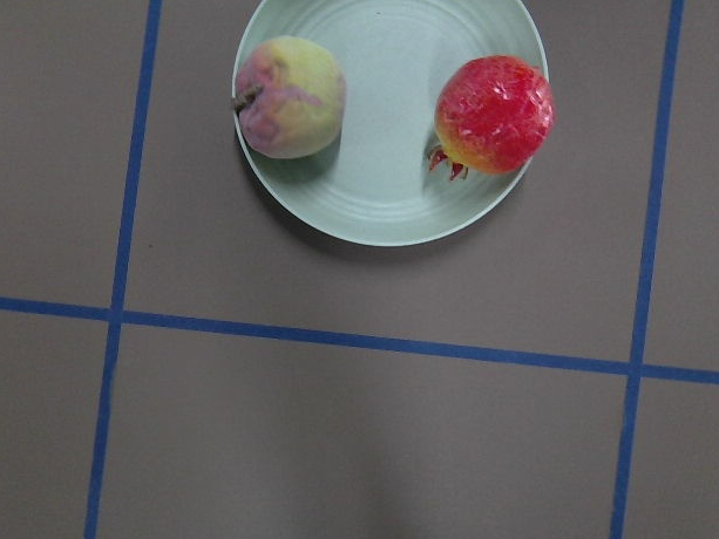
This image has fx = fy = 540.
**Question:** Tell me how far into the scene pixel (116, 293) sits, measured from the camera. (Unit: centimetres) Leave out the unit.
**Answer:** 42.5

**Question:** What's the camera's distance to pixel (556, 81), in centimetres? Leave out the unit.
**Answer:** 41.6

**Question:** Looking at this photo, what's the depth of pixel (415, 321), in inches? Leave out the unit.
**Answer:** 16.5

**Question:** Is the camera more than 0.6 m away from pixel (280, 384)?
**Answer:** No.

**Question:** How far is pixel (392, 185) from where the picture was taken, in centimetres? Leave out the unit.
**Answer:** 41.4

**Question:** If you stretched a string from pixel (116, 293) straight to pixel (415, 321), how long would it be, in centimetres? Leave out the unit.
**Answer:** 23.4

